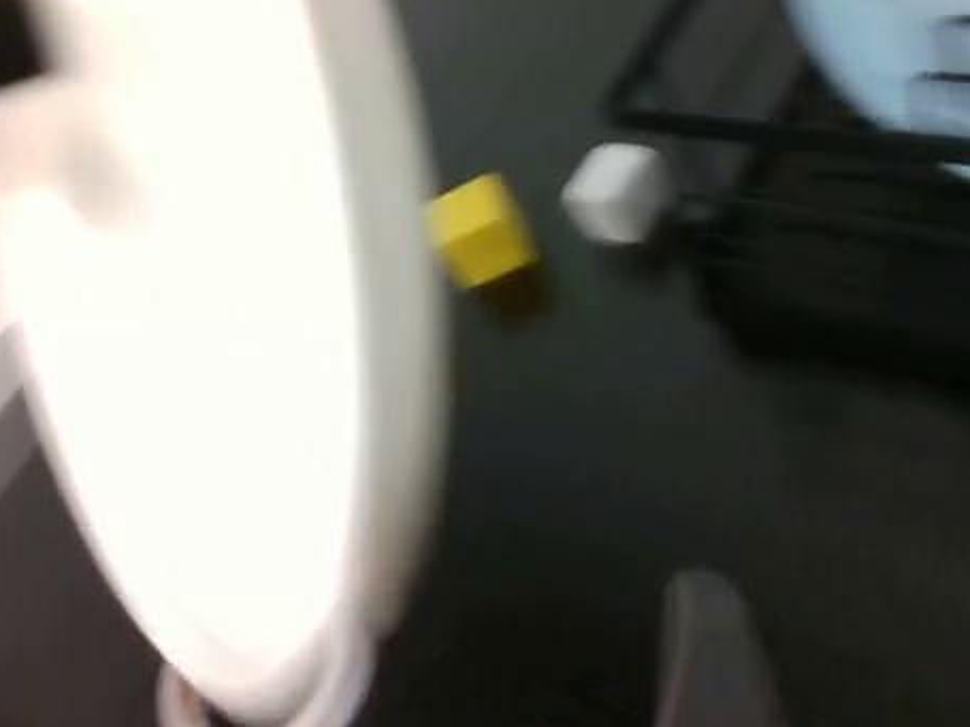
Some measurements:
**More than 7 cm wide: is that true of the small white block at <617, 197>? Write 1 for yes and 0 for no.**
0

